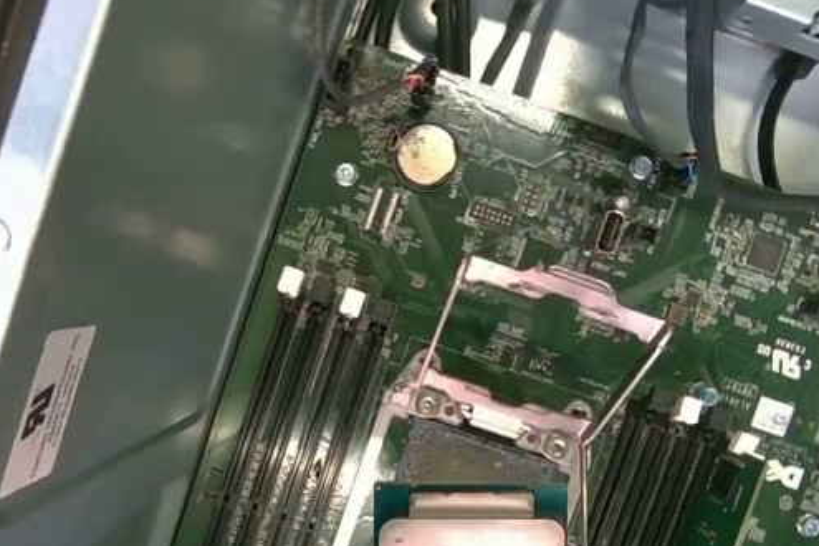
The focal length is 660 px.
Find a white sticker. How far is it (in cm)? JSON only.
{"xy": [43, 421], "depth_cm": 11.7}
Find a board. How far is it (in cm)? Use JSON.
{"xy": [793, 335], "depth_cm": 23.2}
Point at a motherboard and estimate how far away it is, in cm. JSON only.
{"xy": [492, 250], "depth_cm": 22.8}
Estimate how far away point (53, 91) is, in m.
0.07
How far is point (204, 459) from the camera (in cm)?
23.0
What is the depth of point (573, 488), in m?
0.23
